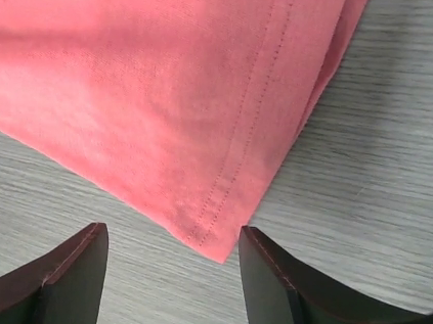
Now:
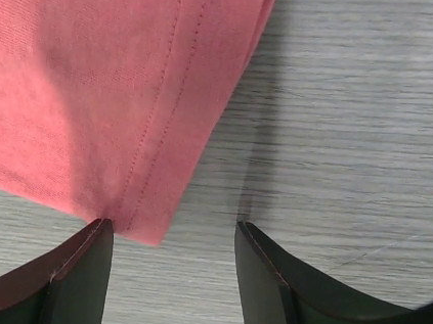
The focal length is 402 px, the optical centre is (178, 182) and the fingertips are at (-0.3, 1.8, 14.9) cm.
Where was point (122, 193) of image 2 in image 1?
[200, 214]
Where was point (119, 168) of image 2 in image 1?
[200, 194]
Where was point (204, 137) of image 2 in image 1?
[267, 179]
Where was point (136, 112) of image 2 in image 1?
[215, 153]
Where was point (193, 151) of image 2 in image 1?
[258, 190]
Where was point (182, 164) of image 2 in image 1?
[249, 198]
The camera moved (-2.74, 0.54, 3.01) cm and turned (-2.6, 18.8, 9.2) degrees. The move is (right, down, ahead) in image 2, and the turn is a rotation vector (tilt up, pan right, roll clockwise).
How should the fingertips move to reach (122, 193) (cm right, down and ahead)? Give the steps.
Match in image 1: (200, 214)
Lens distortion: small
Corrected for the turn = (200, 214) rotated by (2.6, -18.8, -9.2) degrees = (70, 203)
Disparity in x = 70 - 122 = -52 px
Pixels from centre = 70 - 178 = -108 px
Depth = (focal length * move right - pixels from centre * move ahead) / disparity = (402 * (-2.74) - (-108) * 3.01) / (-52) = (-1101.48 - (-325.08)) / (-52) = -776.4 / (-52) = 14.9 cm
Right of the camera = (x - centre x) * depth / focal length = (122 - 178) * 14.9 / 402 = -2.1 cm
Down from the camera = (y - centre y) * depth / focal length = (193 - 182) * 14.9 / 402 = 0.4 cm
Offset = (right, down, depth) - fingertips = (-2.1, 0.4, 14.9) - (-0.3, 1.8, 14.9) = (-1.8, -1.4, 0.0) cm
Between the fingers? maybe
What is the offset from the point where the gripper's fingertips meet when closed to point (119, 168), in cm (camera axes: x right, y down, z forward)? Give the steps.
Match in image 1: (200, 194)
Lens distortion: small
Corrected for the turn = (200, 194) rotated by (2.6, -18.8, -9.2) degrees = (66, 183)
Disparity in x = 66 - 119 = -53 px
Pixels from centre = 66 - 178 = -112 px
Depth = (focal length * move right - pixels from centre * move ahead) / disparity = (402 * (-2.74) - (-112) * 3.01) / (-53) = (-1101.48 - (-337.12)) / (-53) = -764.36 / (-53) = 14.4 cm
Right of the camera = (x - centre x) * depth / focal length = (119 - 178) * 14.4 / 402 = -2.1 cm
Down from the camera = (y - centre y) * depth / focal length = (168 - 182) * 14.4 / 402 = -0.5 cm
Offset = (right, down, depth) - fingertips = (-2.1, -0.5, 14.4) - (-0.3, 1.8, 14.9) = (-1.8, -2.3, -0.5) cm
Between the fingers? no
